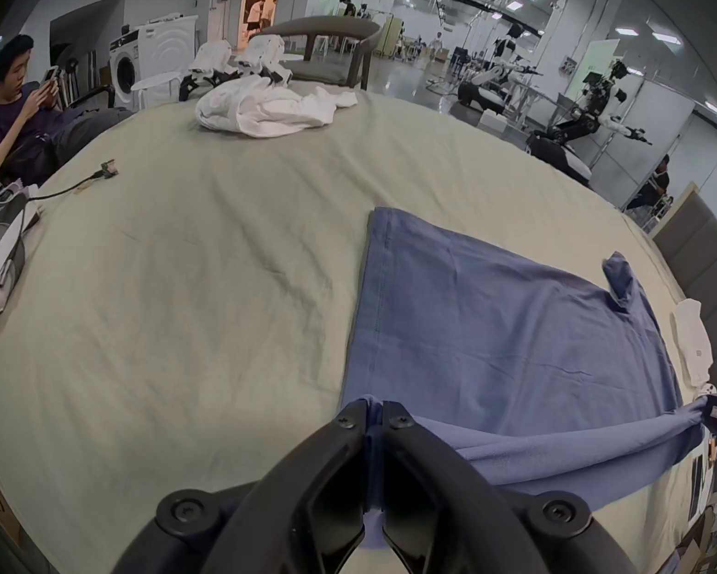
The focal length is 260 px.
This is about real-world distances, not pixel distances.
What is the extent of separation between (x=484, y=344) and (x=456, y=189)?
10.55 inches

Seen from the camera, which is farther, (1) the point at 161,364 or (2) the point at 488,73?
(2) the point at 488,73

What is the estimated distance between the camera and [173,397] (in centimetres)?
15.3

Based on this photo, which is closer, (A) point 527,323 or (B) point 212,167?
(A) point 527,323

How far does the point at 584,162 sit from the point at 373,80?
318.8 cm

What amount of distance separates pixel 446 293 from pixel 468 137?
569mm

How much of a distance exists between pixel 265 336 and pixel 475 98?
13.143 ft

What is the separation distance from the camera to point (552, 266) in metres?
0.32

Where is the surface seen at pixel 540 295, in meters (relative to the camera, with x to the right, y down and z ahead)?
(0.230, 0.010, 0.278)

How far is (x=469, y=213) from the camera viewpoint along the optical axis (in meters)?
0.35

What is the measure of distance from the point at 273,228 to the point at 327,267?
0.254ft

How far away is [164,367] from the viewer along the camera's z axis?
0.16 metres

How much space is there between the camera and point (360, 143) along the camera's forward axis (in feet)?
1.38

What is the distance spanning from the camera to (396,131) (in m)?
0.49

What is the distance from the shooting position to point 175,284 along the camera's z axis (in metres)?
0.21

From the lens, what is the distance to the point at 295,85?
648 mm

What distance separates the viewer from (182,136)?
1.224 feet

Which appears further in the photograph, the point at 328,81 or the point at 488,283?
the point at 328,81

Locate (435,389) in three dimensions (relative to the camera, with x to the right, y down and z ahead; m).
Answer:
(0.061, 0.082, 0.192)

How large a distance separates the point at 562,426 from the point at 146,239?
483mm

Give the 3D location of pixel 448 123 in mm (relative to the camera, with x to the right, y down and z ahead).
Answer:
(255, -476, 632)

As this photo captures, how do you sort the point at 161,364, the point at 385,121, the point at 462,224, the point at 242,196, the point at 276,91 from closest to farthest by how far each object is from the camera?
the point at 161,364, the point at 242,196, the point at 462,224, the point at 276,91, the point at 385,121

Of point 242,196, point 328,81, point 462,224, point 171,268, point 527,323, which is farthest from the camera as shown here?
point 328,81
